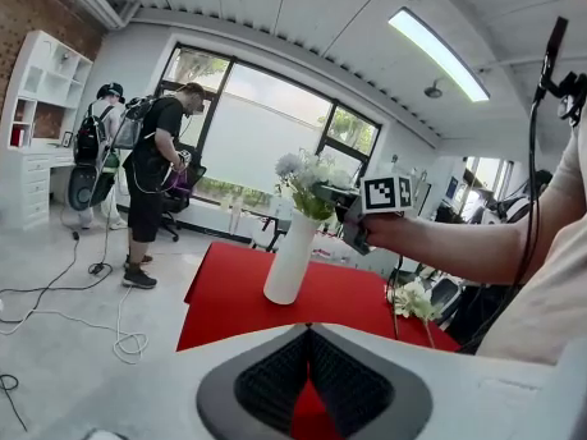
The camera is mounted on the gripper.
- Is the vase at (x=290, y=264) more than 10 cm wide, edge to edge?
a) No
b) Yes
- a)
